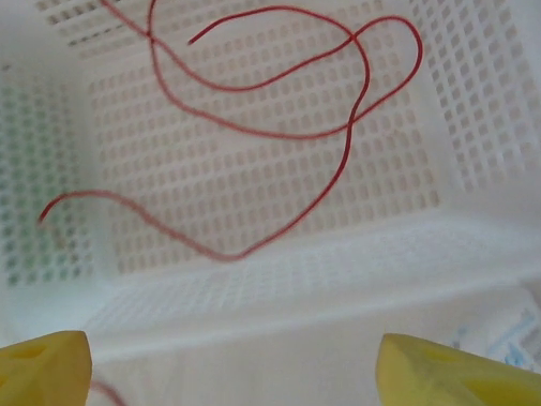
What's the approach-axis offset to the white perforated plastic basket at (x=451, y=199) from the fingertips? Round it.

20cm

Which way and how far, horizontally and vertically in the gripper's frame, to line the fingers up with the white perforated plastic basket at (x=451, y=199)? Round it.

16cm to the right, 6cm down

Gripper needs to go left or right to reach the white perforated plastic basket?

right

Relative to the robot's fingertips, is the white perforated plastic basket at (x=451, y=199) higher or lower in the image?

higher

